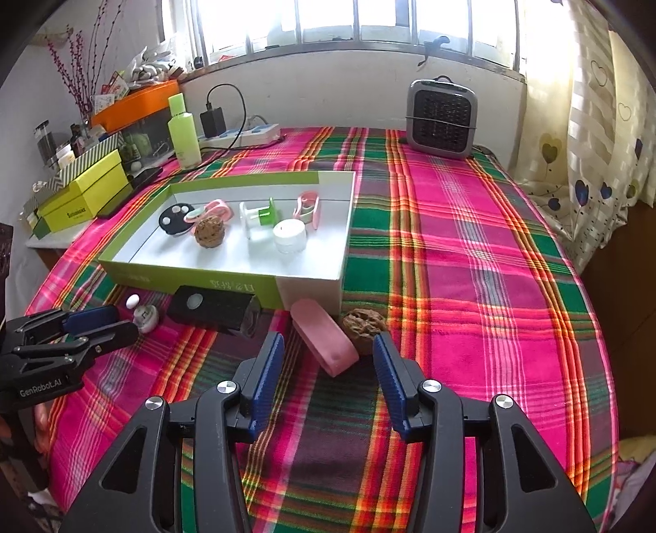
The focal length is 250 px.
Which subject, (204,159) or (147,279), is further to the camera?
(204,159)

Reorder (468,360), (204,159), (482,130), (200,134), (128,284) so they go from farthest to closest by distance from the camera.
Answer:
(200,134) > (482,130) > (204,159) > (128,284) > (468,360)

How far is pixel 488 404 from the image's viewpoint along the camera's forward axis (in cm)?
6.7

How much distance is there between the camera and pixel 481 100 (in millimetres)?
420

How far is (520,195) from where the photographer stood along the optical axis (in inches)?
10.95

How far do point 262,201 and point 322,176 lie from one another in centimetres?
7.6

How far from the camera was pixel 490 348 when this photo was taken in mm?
137

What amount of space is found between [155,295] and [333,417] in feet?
0.59

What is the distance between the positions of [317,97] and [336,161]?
32.6cm

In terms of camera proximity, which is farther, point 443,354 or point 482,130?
point 482,130

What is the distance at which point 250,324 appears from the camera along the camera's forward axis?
0.505 ft

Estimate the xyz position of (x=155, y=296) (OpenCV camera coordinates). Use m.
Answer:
(-0.152, 0.019, 0.189)

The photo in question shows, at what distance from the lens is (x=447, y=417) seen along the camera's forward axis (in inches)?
2.38

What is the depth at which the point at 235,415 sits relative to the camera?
0.07m

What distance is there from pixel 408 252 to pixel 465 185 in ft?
0.59

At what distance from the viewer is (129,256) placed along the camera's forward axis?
218 mm

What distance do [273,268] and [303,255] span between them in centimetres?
2.7

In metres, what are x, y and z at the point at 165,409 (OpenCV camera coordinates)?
(-0.052, 0.043, 0.061)

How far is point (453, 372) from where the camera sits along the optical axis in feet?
0.43

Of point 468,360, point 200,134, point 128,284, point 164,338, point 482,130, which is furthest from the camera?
point 200,134

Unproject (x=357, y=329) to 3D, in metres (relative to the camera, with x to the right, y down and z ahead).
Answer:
(0.017, 0.029, 0.135)

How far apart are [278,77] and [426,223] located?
56.2cm
